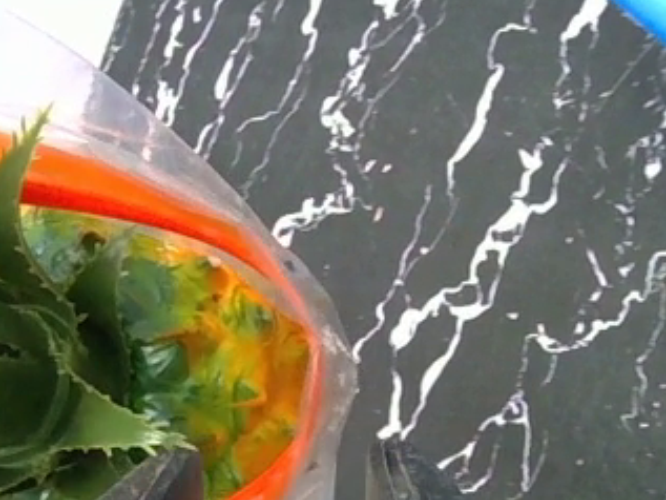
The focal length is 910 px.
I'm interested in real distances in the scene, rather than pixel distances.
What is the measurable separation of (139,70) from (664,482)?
0.45 metres

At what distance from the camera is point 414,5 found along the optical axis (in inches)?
18.99

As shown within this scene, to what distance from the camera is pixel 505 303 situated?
0.40m

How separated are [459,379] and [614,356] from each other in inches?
2.87

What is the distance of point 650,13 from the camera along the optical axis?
0.807 feet

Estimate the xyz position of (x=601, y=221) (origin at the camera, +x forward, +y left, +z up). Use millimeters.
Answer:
(378, -110, 11)

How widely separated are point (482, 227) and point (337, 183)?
98 mm

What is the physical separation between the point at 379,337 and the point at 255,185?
0.14 metres

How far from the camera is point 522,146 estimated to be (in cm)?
41.5

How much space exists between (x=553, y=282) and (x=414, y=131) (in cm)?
11.6

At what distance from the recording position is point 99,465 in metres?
0.18

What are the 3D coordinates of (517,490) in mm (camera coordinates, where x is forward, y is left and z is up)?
(368, -76, -99)

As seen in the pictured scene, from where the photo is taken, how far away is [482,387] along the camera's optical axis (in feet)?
1.29

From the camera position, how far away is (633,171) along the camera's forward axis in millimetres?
375

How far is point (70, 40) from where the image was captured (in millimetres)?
704

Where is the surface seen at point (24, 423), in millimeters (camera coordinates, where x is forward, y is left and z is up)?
(167, 58, -32)

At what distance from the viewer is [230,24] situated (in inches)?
23.04
